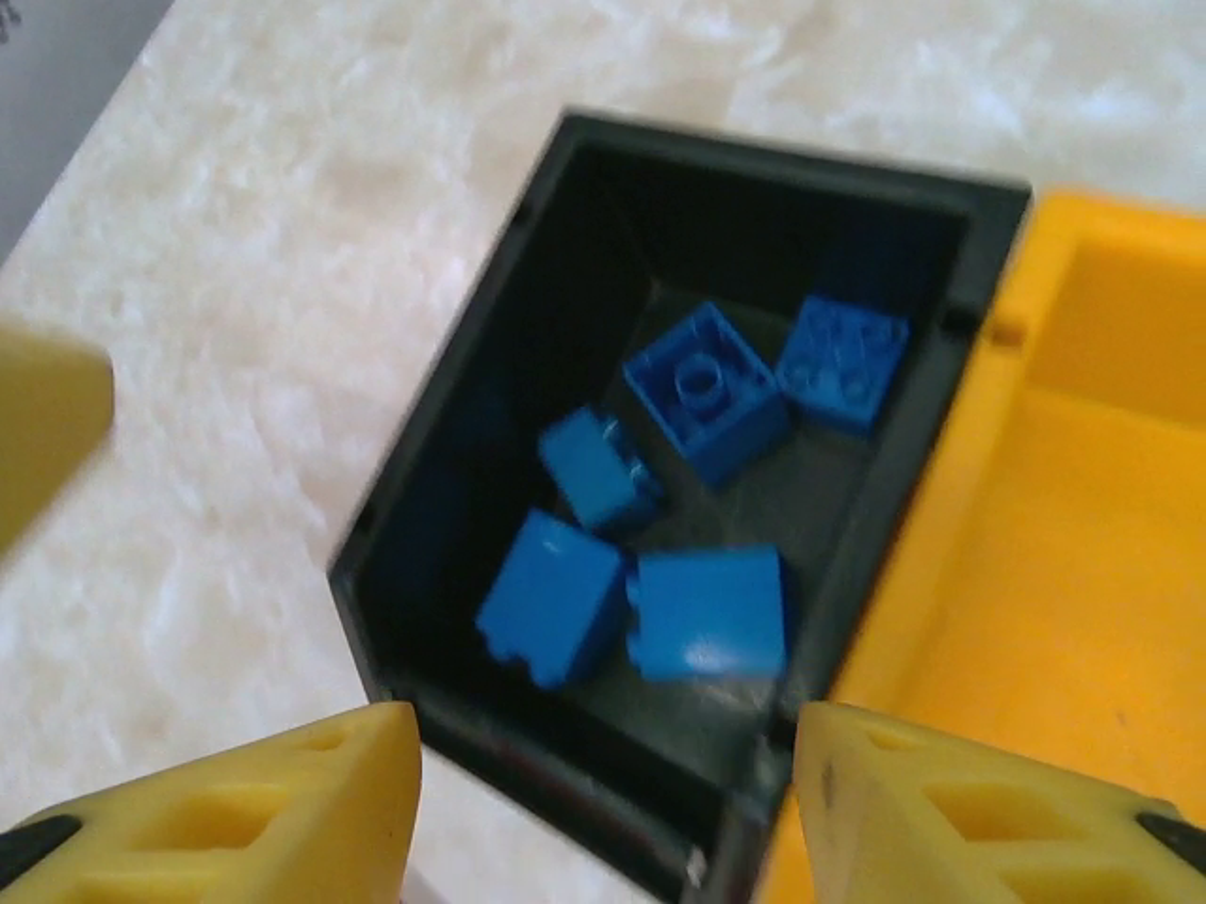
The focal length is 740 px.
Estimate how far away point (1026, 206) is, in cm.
15.4
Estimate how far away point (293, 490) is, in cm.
30.0
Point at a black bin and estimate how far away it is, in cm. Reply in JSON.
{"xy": [424, 481], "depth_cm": 19.3}
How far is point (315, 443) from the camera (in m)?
0.303
